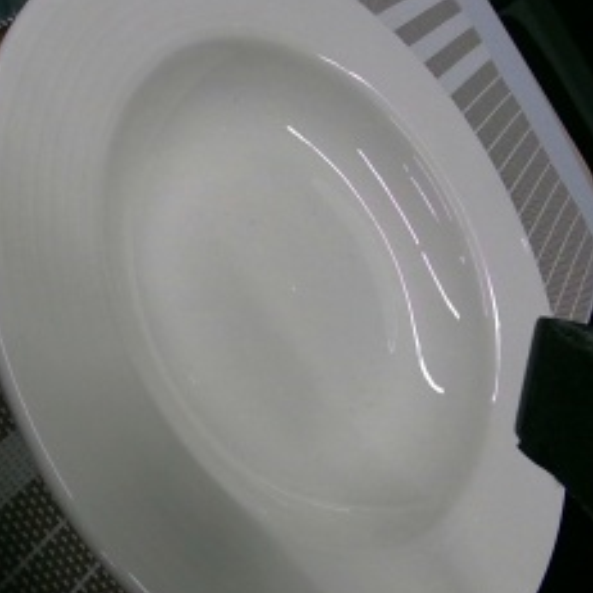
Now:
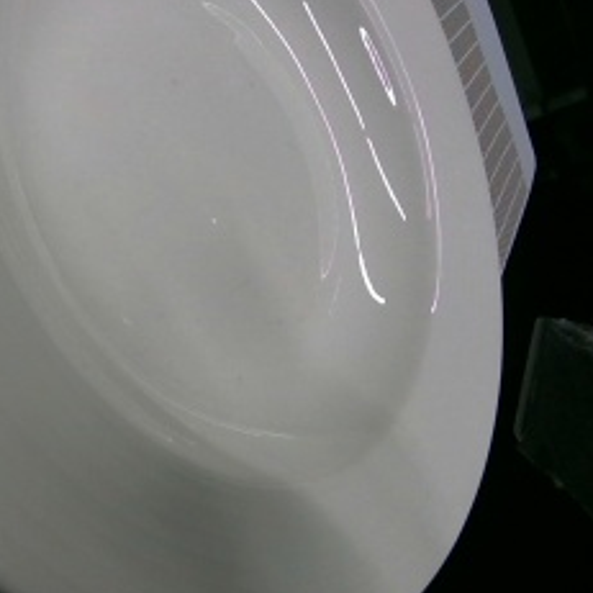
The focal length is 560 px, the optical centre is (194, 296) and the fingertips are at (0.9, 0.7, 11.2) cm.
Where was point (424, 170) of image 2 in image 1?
[479, 275]
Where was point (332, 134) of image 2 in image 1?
[391, 250]
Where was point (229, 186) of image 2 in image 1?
[300, 305]
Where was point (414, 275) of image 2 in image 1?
[473, 367]
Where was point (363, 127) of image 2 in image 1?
[417, 242]
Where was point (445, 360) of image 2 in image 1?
[505, 443]
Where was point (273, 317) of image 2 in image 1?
[342, 409]
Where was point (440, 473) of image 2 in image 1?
[501, 562]
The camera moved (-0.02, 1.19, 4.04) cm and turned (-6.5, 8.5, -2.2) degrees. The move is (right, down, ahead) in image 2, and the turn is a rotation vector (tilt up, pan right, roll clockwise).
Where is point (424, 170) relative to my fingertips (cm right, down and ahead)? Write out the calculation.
In image 1: (479, 275)
Lens distortion: small
With the camera's turn undone = (479, 275) rotated by (6.5, -8.5, 2.2) degrees = (385, 223)
Parallax in y = 223 - 170 = 53 px
Pixels from centre = 223 - 296 = -73 px
Depth = (focal length × move down - pixels from centre × move ahead) / parallax = (560 × 1.19 - (-73) × 4.04) / 53 = (666.4 - (-294.92)) / 53 = 961.32 / 53 = 18.1 cm
Right of the camera = (x - centre x) × depth / focal length = (424 - 194) × 18.1 / 560 = 7.4 cm
Down from the camera = (y - centre y) × depth / focal length = (170 - 296) × 18.1 / 560 = -4.1 cm
Offset = (right, down, depth) - fingertips = (7.4, -4.1, 18.1) - (0.9, 0.7, 11.2) = (6.5, -4.8, 6.9) cm
Would closing now pinch that exact spot? no
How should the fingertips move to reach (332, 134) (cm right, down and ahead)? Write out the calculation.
In image 1: (391, 250)
Lens distortion: small
With the camera's turn undone = (391, 250) rotated by (6.5, -8.5, 2.2) degrees = (307, 194)
Parallax in y = 194 - 134 = 60 px
Pixels from centre = 194 - 296 = -102 px
Depth = (focal length × move down - pixels from centre × move ahead) / parallax = (560 × 1.19 - (-102) × 4.04) / 60 = (666.4 - (-412.08)) / 60 = 1078.48 / 60 = 18.0 cm
Right of the camera = (x - centre x) × depth / focal length = (332 - 194) × 18.0 / 560 = 4.4 cm
Down from the camera = (y - centre y) × depth / focal length = (134 - 296) × 18.0 / 560 = -5.2 cm
Offset = (right, down, depth) - fingertips = (4.4, -5.2, 18.0) - (0.9, 0.7, 11.2) = (3.5, -5.9, 6.8) cm
Would closing now pinch that exact spot? no
